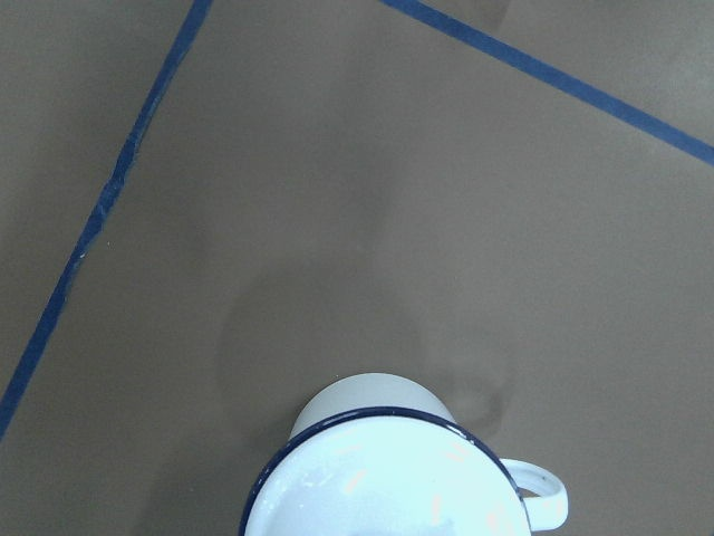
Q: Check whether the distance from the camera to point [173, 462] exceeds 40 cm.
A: no
